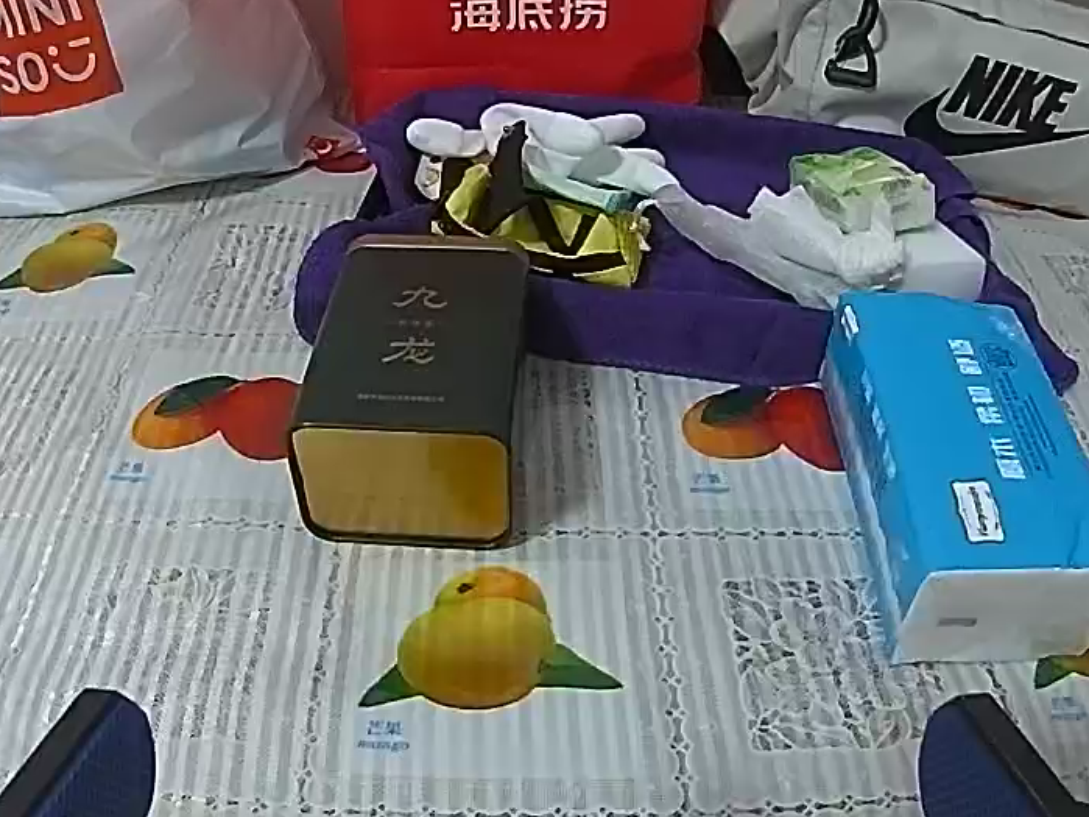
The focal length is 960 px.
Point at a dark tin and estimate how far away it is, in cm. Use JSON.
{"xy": [407, 395], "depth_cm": 33.2}
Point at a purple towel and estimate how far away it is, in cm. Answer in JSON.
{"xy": [680, 325], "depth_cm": 42.5}
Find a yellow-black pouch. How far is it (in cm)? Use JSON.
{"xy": [555, 239], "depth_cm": 47.8}
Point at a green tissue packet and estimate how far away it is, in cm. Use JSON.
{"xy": [859, 184], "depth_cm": 45.6}
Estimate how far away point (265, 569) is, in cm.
35.3
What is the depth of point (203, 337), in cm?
45.2
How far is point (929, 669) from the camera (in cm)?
32.6
